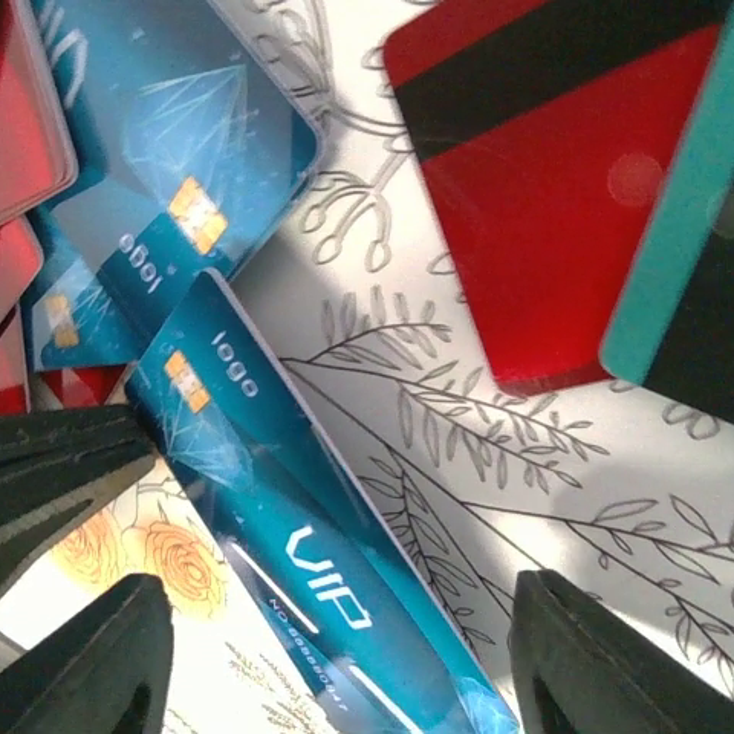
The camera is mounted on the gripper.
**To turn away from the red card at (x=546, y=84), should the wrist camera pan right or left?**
left

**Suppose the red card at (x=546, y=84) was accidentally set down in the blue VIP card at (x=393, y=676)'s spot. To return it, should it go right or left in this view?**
right

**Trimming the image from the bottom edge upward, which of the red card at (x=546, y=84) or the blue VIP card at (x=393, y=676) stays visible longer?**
the red card

